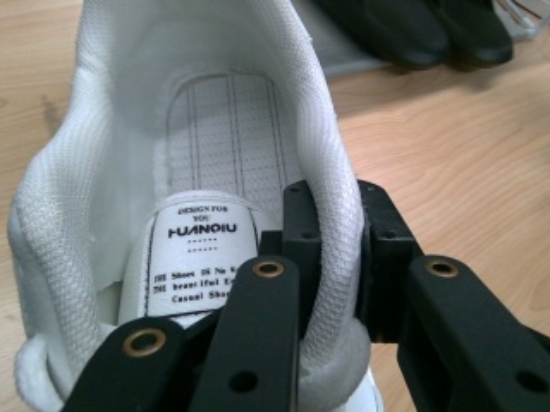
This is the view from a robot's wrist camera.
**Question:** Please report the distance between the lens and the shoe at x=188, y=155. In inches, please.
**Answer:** Close to 6.7 in.

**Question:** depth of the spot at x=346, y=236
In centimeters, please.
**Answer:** 8.2 cm.

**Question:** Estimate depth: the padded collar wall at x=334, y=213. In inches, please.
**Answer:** It's roughly 3.3 in from the lens.

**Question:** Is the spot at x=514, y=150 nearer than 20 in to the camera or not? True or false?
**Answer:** True

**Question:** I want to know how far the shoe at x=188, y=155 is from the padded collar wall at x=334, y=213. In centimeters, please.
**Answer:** Best guess: 10.4 cm.

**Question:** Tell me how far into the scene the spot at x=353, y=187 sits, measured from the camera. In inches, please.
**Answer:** About 3.4 in from the camera.

